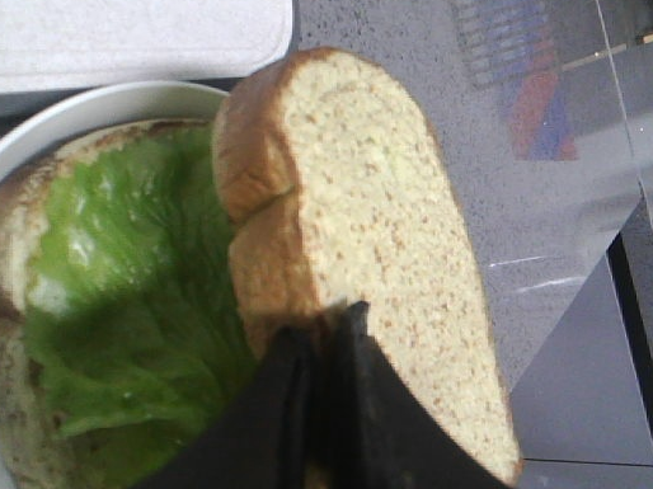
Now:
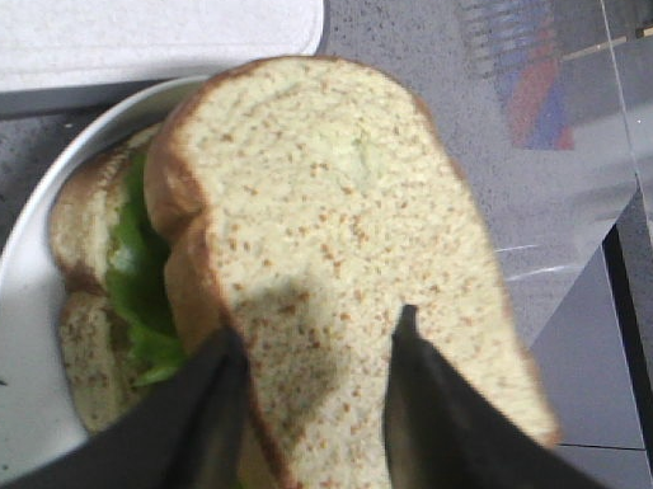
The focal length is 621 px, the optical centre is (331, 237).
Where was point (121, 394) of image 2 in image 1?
[42, 435]
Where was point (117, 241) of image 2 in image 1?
[37, 263]
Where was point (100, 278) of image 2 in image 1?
[19, 304]
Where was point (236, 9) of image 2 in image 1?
[193, 13]
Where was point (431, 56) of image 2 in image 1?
[415, 63]
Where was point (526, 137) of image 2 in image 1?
[521, 146]
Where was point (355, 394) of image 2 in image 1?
hidden
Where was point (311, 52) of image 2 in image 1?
[279, 58]
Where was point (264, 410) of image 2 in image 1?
hidden
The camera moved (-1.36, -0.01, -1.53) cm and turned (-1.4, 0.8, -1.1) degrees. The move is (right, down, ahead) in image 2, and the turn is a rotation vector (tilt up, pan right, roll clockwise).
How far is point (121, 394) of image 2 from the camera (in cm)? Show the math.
Same point in image 1: (42, 435)
Lens distortion: small
Without the rotation = (42, 435) rotated by (1.4, -0.8, 1.1) degrees = (30, 414)
Disparity in x = 30 - 121 = -91 px
Pixels from centre = 30 - 331 = -301 px
Depth = (focal length * move right - pixels from centre * move ahead) / disparity = (621 * (-1.36) - (-301) * (-1.53)) / (-91) = (-844.56 - 460.53) / (-91) = -1305.09 / (-91) = 14.3 cm
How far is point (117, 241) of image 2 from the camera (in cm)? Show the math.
Same point in image 1: (37, 263)
Lens distortion: small
Without the rotation = (37, 263) rotated by (1.4, -0.8, 1.1) degrees = (26, 242)
Disparity in x = 26 - 117 = -91 px
Pixels from centre = 26 - 331 = -305 px
Depth = (focal length * move right - pixels from centre * move ahead) / disparity = (621 * (-1.36) - (-305) * (-1.53)) / (-91) = (-844.56 - 466.65) / (-91) = -1311.21 / (-91) = 14.4 cm
